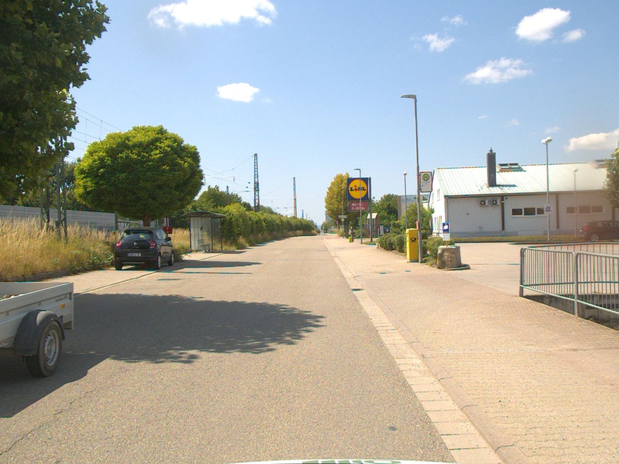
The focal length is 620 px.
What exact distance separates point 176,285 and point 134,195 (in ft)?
36.0

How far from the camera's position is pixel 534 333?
863 cm

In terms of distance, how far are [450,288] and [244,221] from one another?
43.9 meters

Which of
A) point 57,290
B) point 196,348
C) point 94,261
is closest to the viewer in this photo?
point 57,290

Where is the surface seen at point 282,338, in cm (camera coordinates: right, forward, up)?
(-38, 876, -143)

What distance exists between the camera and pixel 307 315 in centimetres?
1094

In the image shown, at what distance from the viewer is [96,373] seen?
21.8 ft

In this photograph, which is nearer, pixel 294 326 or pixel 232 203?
pixel 294 326

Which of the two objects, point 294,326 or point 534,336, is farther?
point 294,326

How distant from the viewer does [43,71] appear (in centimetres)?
1181

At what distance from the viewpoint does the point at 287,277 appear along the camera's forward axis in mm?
19225

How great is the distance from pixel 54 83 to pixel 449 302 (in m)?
8.61

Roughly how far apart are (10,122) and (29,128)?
4.57 feet

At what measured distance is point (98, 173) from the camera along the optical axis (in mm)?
27028

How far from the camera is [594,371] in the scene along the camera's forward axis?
21.0 feet

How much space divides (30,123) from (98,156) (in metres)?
14.7

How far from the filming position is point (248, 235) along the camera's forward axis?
61882mm

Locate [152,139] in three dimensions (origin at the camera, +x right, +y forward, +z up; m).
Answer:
(-6.80, 27.09, 3.82)

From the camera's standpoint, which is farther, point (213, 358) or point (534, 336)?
point (534, 336)

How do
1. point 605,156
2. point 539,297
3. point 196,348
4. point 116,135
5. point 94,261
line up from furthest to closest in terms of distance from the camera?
point 605,156, point 116,135, point 94,261, point 539,297, point 196,348

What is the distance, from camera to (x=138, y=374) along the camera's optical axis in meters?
6.57

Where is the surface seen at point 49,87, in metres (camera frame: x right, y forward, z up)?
(-5.49, 13.25, 2.90)

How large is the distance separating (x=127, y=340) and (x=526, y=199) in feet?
182
